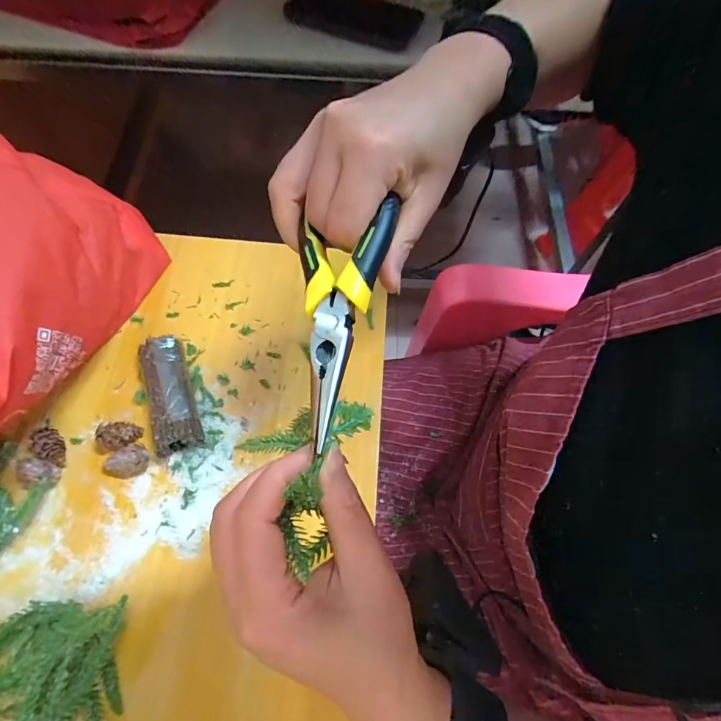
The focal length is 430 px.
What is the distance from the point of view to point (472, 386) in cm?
45.6

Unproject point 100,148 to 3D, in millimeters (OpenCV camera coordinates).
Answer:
(-397, -323, 651)

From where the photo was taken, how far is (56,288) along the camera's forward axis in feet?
1.085

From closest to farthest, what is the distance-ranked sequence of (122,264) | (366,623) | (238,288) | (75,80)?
(366,623)
(122,264)
(238,288)
(75,80)

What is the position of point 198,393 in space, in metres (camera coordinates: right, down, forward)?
(-0.151, 0.030, 0.397)

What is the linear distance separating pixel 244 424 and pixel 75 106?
0.539 m

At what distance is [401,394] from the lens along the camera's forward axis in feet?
1.475

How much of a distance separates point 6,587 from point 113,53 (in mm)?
588

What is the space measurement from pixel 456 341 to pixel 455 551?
230mm

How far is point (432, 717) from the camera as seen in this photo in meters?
0.179

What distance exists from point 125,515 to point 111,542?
0.021 metres

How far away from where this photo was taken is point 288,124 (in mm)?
590

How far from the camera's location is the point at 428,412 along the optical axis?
0.445 m

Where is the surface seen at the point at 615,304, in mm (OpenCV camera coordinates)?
(136, -30, 228)

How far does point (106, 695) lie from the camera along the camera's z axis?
302 millimetres

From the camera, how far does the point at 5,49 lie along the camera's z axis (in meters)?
0.535

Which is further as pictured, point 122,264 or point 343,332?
point 122,264

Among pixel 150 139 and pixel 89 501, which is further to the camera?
pixel 150 139

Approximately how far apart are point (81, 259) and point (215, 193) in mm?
422

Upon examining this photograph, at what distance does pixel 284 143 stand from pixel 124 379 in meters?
0.421

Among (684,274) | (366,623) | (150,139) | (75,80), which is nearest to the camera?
(366,623)

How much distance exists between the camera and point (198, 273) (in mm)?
453
